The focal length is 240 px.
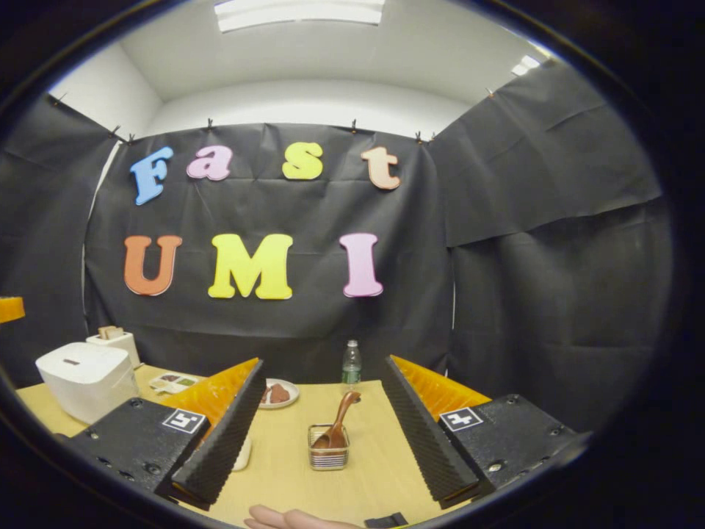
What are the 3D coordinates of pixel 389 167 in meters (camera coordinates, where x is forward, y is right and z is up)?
(1.152, 0.212, 0.584)

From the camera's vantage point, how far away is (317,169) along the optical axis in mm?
1057

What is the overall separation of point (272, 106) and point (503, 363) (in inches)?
76.28

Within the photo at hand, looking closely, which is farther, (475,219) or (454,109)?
(454,109)

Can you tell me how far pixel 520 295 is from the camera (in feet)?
2.232

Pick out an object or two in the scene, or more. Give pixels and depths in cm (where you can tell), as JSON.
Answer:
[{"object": "wooden table", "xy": [290, 477]}, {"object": "small plate", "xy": [293, 397], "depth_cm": 61.4}, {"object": "chopstick holder", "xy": [328, 450]}]

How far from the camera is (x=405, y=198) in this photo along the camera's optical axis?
3.602 feet

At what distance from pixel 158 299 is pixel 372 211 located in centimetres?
106.8

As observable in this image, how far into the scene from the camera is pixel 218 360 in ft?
2.578

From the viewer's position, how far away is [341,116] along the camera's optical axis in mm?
1240

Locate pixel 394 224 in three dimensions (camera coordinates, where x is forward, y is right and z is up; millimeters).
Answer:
(1053, 196, 206)

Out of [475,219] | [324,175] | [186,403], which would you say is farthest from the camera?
[324,175]

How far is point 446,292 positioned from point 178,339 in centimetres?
122.8

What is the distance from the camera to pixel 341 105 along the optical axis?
1306mm

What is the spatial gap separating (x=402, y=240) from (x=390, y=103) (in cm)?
132.2

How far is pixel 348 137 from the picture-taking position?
45.38 inches

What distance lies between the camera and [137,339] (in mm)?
652

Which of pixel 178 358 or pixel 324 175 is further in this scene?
pixel 324 175
